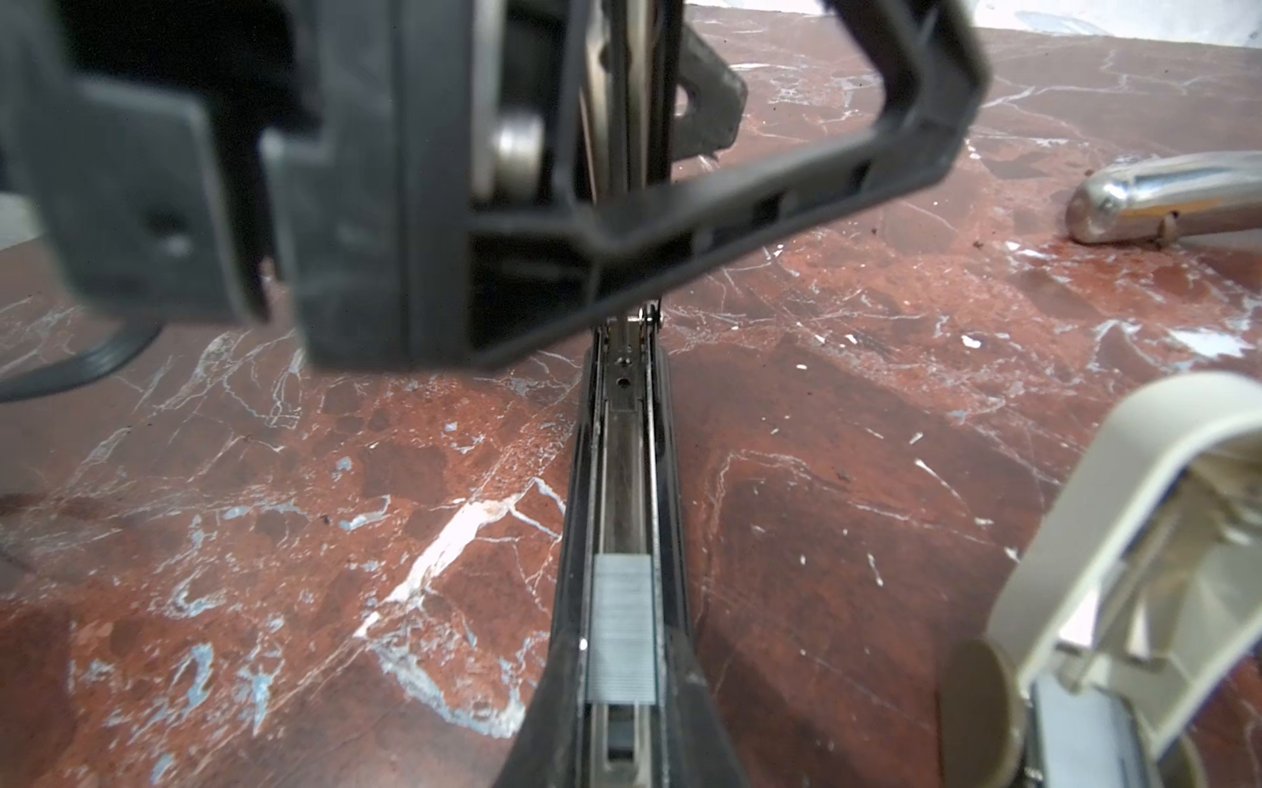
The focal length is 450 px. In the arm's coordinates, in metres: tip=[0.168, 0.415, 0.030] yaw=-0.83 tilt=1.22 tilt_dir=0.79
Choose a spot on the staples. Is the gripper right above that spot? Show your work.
Staples: pixel (622, 628)
Spot straight below the gripper: (620, 676)
Error right in the picture ≈ 0.005 m
Error up in the picture ≈ -0.002 m
Picture right, in the arm's axes = (cos(yaw), sin(yaw)) = (cos(-0.83), sin(-0.83)) = (0.675, -0.738)
Picture up, in the arm's axes = (-sin(yaw), cos(yaw)) = (0.738, 0.675)
Move = error right * picture right + error up * picture up = 0.005 * (0.675, -0.738) + (-0.002) * (0.738, 0.675) = (0.002, -0.005) m
New position = tip + move = (0.168, 0.415) + (0.002, -0.005) = (0.170, 0.410) m
Length of the move = sqrt(0.002^2 + (-0.005)^2) = 0.005 m
Lined up (within 0.02 m)? 0.005 < 0.02, so yes
